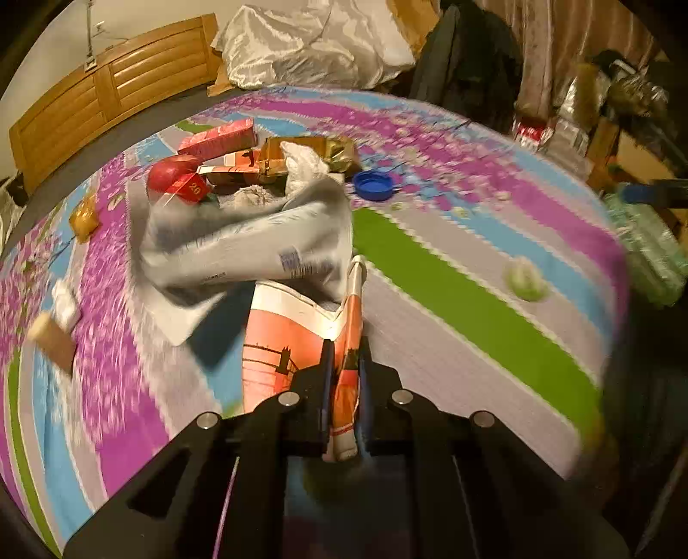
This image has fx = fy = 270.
> Does the flattened orange-and-white carton at (x=280, y=340) fall at a range of less than 30 cm from the camera?
1) Yes 2) No
1
> Quick one: depth of the blue lid at (x=373, y=185)?
1) 7.9 cm 2) 24.4 cm 3) 4.5 cm 4) 13.9 cm
2
> I want to know how far the point at (x=289, y=70) is from the camera.
1) 55.0 cm 2) 83.7 cm
2
> How far back is the red box at (x=219, y=138) relative to the pale green ball at (x=525, y=280), as seen by the camera?
1) 30.9 cm 2) 16.0 cm
2
> Please verify whether the lens is less than 30 cm from the striped bed cover at (x=452, y=301).
1) Yes 2) No
1
> camera to the point at (x=438, y=300) distance pls
1) 10.4 cm 2) 16.5 cm 3) 26.2 cm
2
